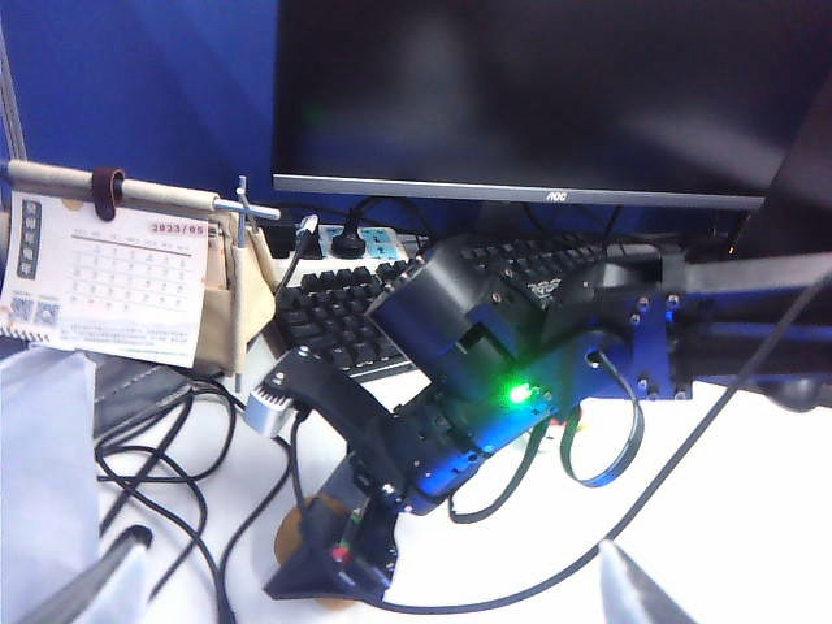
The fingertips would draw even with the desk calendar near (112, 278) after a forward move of 33.9 cm.
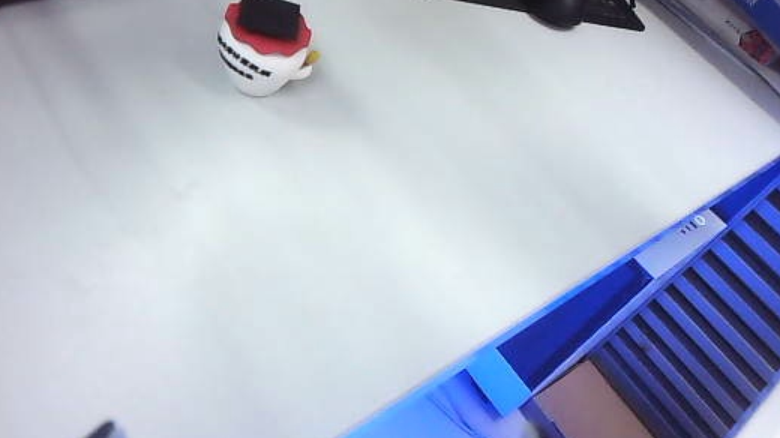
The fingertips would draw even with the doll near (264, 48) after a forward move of 30.3 cm.
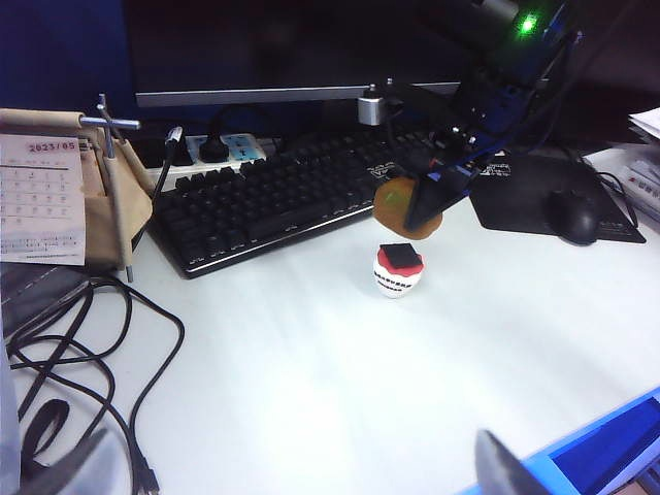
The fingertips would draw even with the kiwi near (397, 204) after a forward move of 33.2 cm.
